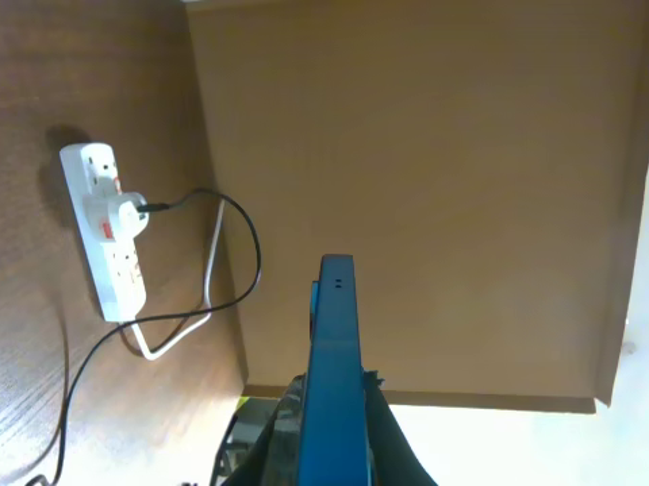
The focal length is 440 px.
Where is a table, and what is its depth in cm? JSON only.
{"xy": [166, 115], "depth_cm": 68.9}
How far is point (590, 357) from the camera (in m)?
0.884
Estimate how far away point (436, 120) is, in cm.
77.1
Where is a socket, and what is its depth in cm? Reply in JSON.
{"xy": [106, 231], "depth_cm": 45.8}
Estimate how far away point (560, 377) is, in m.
0.913
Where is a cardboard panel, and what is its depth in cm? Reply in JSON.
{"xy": [452, 161], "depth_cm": 79.0}
